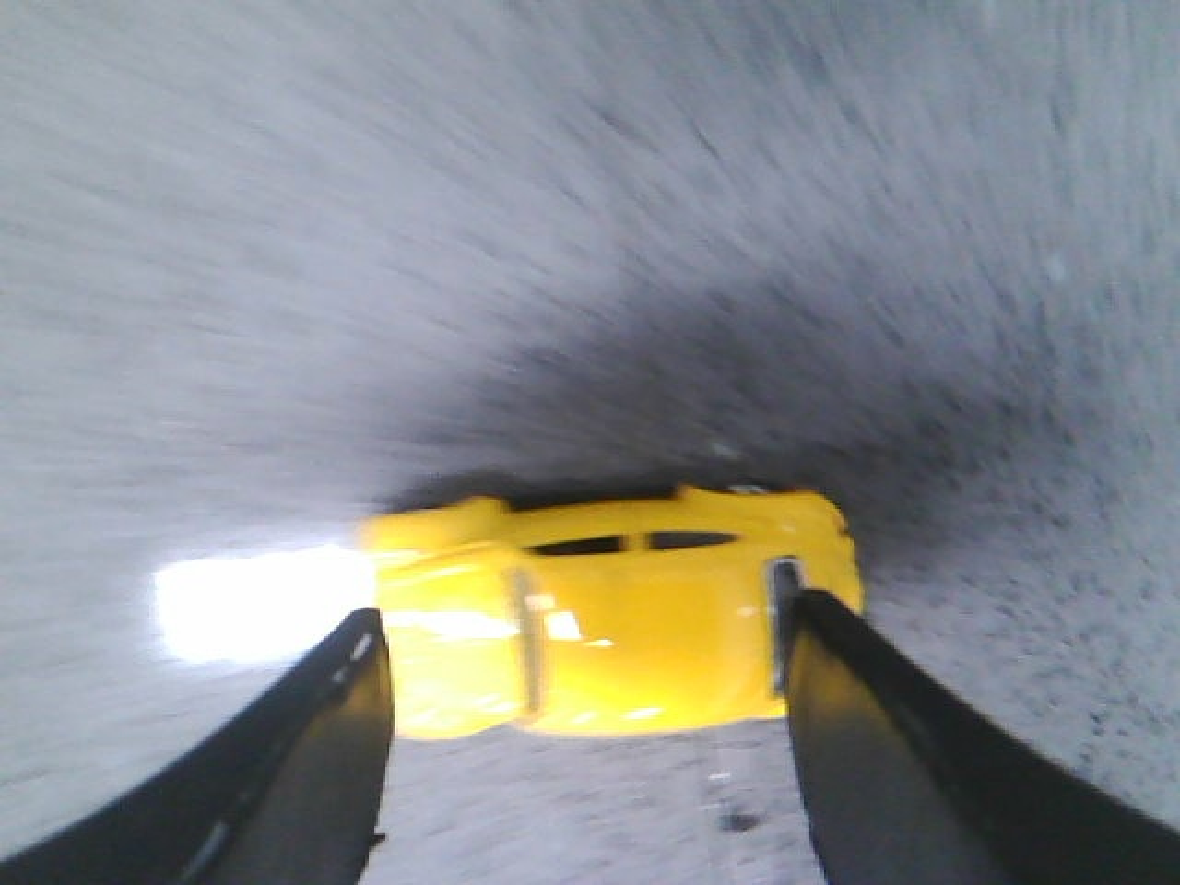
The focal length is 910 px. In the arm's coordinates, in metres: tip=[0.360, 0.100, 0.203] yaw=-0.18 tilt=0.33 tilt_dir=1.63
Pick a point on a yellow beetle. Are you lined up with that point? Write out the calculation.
Yellow beetle: pixel (616, 616)
Where the gripper would land: (628, 583)
Offset right in the picture: about -0.003 m
Offset up in the picture: about -0.006 m
Picture right, in the arm's axes = (cos(yaw), sin(yaw)) = (cos(-0.18), sin(-0.18)) = (0.984, -0.179)
Picture up, in the arm's axes = (-sin(yaw), cos(yaw)) = (0.179, 0.984)
Move = offset right * picture right + offset up * picture up = -0.003 * (0.984, -0.179) + (-0.006) * (0.179, 0.984) = (-0.004, -0.005) m
Target = tip + move = (0.360, 0.100) + (-0.004, -0.005) = (0.356, 0.095) m
Length of the move = sqrt((-0.004)^2 + (-0.005)^2) = 0.006 m
Lined up (within 0.02 m)? 0.006 < 0.02, so yes
